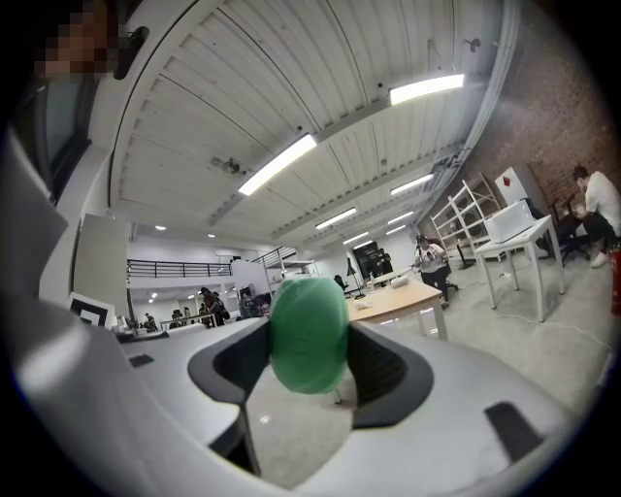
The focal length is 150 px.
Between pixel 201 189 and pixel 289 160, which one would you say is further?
pixel 201 189

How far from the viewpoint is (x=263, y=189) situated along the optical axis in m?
2.584

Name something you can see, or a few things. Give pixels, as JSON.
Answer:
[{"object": "soap", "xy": [309, 334]}]

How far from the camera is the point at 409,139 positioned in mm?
2107

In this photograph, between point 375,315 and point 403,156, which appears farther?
point 403,156

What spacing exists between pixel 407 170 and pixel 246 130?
11.213 ft

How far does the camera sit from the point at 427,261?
2.280 m

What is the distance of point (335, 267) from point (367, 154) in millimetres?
4808

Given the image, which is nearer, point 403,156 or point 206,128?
point 206,128

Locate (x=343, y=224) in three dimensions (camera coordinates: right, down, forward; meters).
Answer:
(1.269, -0.835, 5.367)

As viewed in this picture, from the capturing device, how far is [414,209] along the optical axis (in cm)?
501.3

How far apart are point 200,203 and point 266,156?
1505mm

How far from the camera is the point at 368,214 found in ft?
16.616

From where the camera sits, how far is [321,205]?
3779mm

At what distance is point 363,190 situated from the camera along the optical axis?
334.3 centimetres

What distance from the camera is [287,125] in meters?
1.526

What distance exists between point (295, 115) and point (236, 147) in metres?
0.853

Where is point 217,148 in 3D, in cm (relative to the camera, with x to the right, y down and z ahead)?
(-118.3, -127.1, 148.4)
